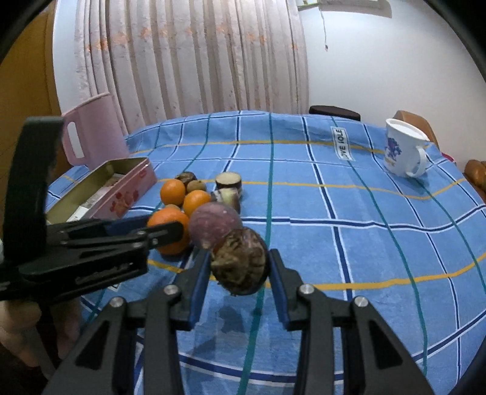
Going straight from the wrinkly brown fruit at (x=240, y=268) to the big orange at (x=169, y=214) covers 101 mm.
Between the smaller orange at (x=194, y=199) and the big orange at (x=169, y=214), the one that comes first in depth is the big orange.
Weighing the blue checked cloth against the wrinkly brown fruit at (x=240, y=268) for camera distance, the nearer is the wrinkly brown fruit.
